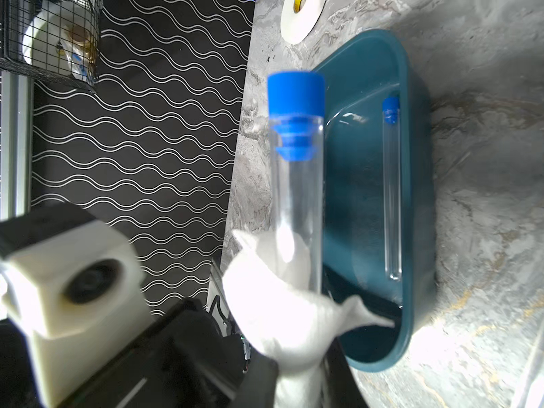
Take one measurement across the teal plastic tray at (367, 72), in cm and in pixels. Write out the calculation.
Actual size ≈ 23.1 cm
Edge pixels: (369, 30), (384, 368)
Size in the image = sqrt((384 - 369)^2 + (368 - 30)^2) = 338 px
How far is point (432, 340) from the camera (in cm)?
18.7
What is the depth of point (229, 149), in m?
0.657
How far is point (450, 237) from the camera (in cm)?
18.1
